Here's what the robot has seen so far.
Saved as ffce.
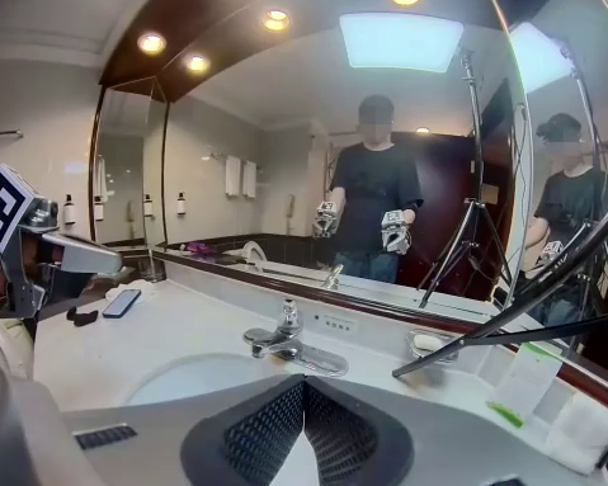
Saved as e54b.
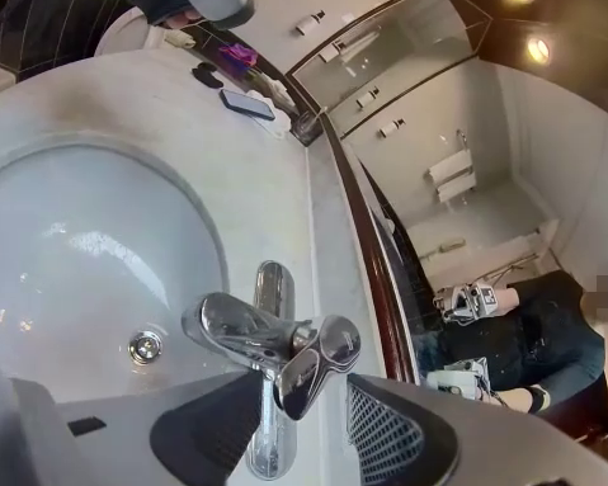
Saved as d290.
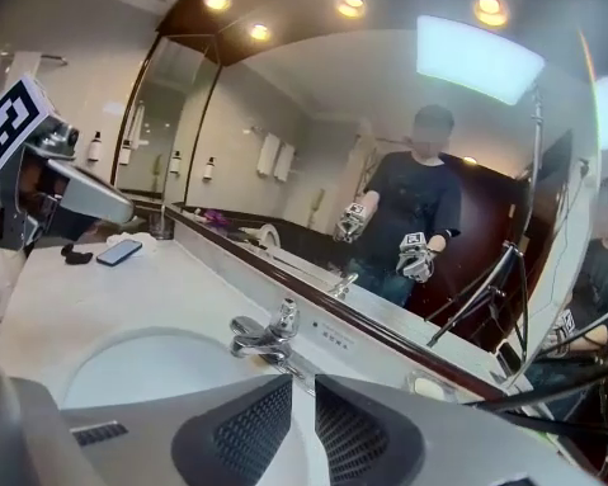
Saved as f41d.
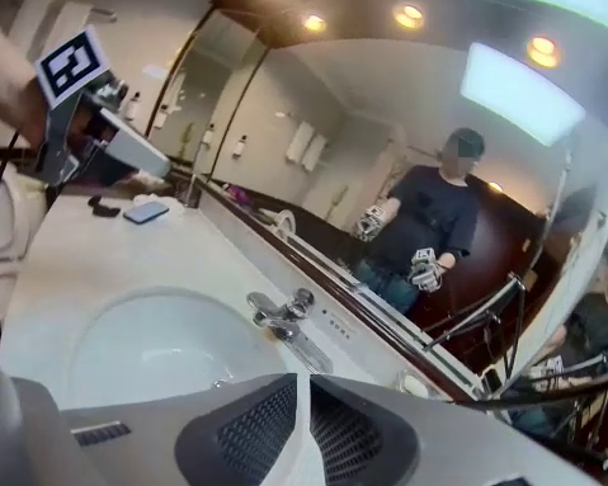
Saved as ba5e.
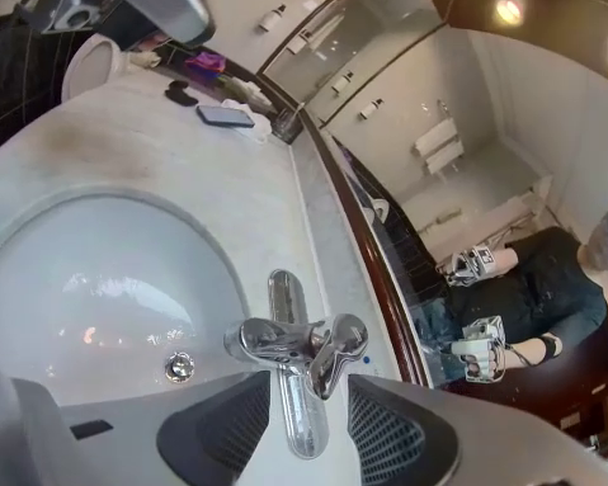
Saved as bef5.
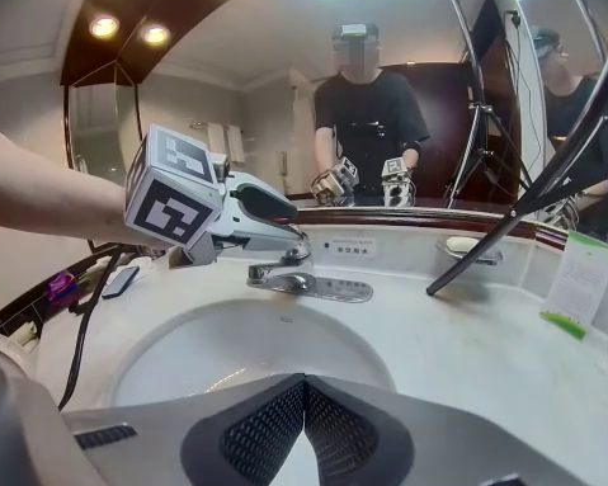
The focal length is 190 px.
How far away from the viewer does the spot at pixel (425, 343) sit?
20 centimetres.
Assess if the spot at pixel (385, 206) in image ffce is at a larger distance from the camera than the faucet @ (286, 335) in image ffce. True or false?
True.
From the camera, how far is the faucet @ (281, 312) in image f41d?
35 centimetres.
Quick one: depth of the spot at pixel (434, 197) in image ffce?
145 centimetres.
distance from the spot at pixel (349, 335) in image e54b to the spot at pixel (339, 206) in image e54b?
31 centimetres.
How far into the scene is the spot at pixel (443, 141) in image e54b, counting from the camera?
116 centimetres.
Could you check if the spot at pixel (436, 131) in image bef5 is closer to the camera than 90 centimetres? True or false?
False.
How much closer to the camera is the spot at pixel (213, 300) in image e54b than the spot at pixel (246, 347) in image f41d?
24 centimetres.
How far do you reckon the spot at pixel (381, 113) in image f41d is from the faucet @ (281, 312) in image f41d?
224 centimetres.
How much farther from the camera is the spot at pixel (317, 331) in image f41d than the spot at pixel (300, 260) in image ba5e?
8 centimetres.
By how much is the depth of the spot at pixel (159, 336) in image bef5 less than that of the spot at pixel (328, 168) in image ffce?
208 centimetres.
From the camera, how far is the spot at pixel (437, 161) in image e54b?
128 centimetres.
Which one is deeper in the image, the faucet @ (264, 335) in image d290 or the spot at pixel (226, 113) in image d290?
The spot at pixel (226, 113) in image d290.
